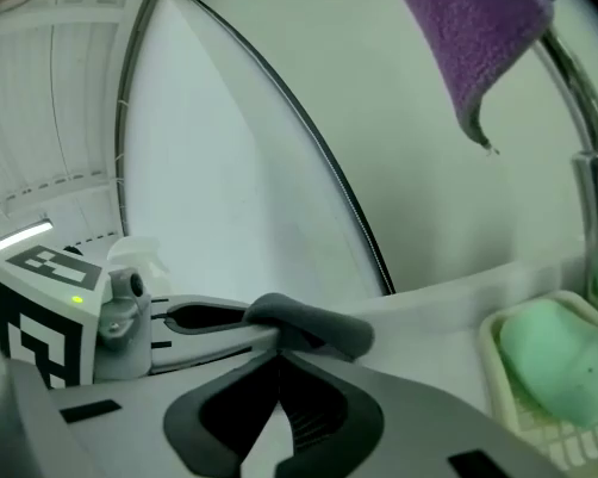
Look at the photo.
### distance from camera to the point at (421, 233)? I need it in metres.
That's 0.296 metres.

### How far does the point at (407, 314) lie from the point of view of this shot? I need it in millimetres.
The camera is 144 millimetres from the point at (407, 314).

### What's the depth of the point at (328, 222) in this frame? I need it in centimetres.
The depth is 29.9 centimetres.

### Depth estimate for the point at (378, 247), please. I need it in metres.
Somewhere near 0.355 metres.

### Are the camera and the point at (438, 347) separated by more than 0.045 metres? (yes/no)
yes

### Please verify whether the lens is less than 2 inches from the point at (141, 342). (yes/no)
no

